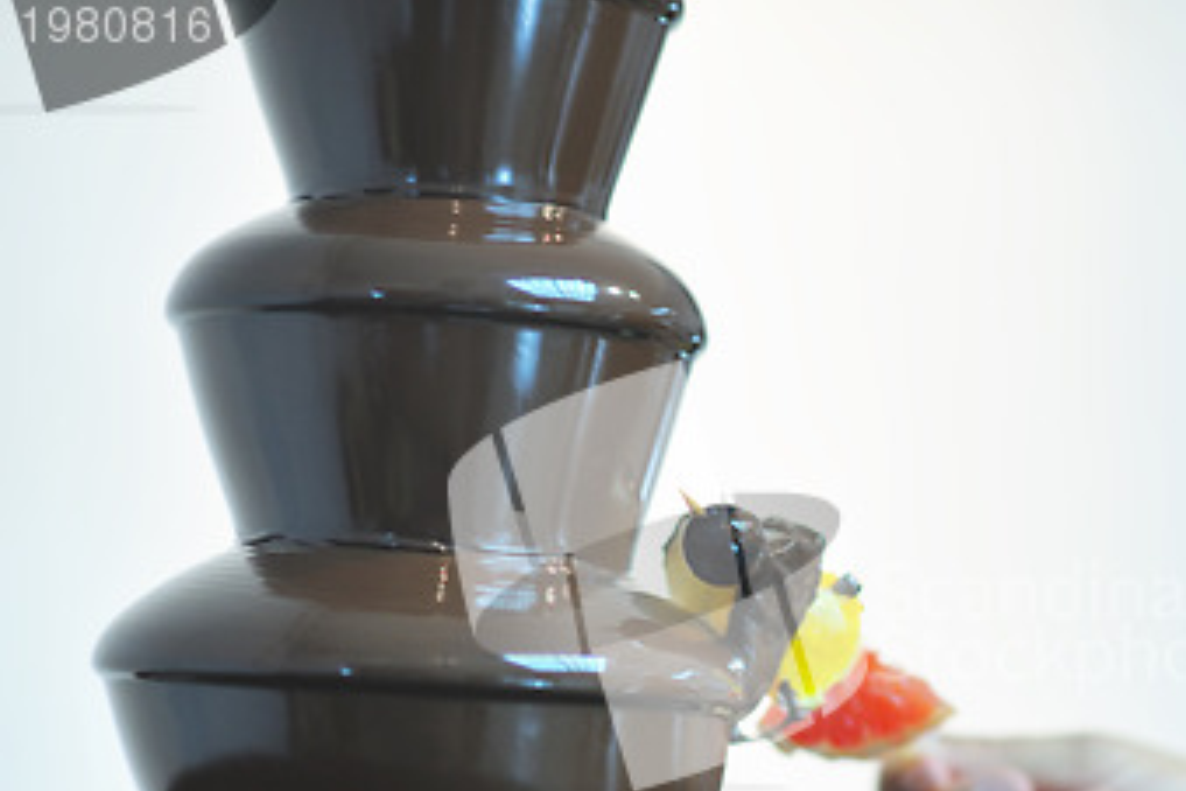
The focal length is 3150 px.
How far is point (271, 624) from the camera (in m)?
0.807
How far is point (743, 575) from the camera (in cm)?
86.7
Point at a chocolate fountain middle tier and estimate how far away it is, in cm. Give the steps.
Position in the image: (418, 358)
Opposite edges: (201, 386), (697, 316)
Span in pixels = √((697 - 201)² + (386 - 316)²) = 501 px
Real span ≈ 13.5 cm
Distance = focal length · real span / span in pixels = 3150 · 13.5 / 501 = 84.9 cm
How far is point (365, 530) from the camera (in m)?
0.854
